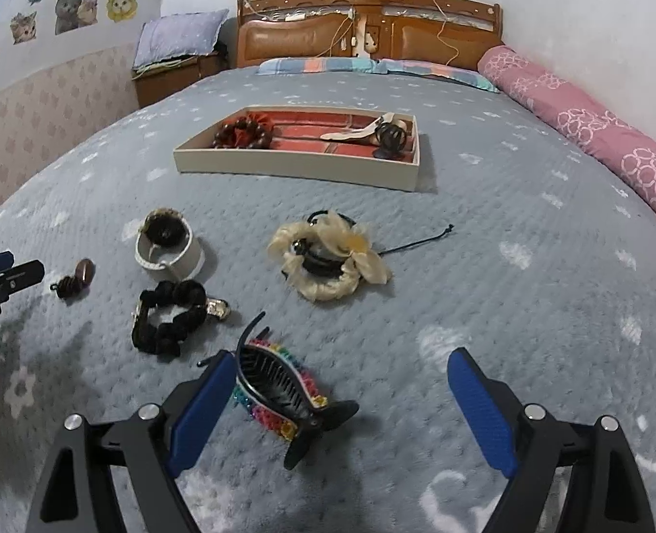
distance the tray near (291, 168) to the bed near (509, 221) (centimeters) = 25.3
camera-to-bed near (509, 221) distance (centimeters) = 27.4
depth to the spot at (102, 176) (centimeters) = 40.2
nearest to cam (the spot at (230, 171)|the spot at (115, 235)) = spot at (115, 235)
